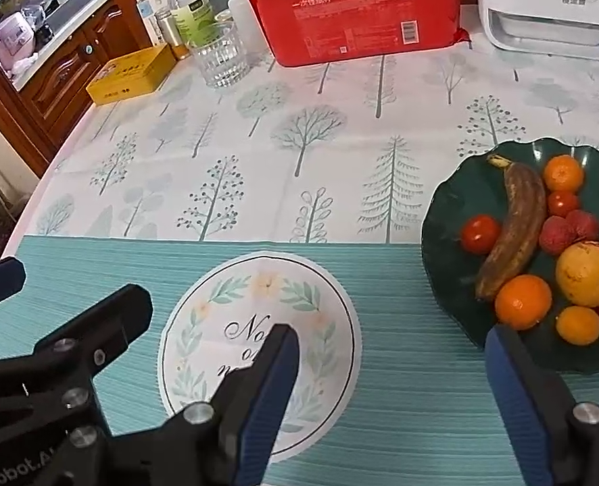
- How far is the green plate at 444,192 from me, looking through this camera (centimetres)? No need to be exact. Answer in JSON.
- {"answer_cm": 36}
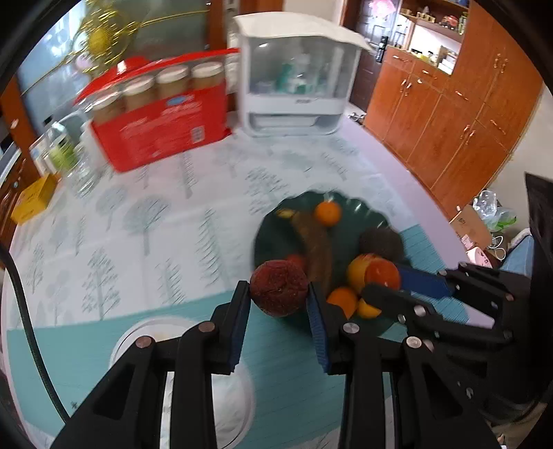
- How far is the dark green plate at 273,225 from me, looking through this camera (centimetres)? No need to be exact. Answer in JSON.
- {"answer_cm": 30}
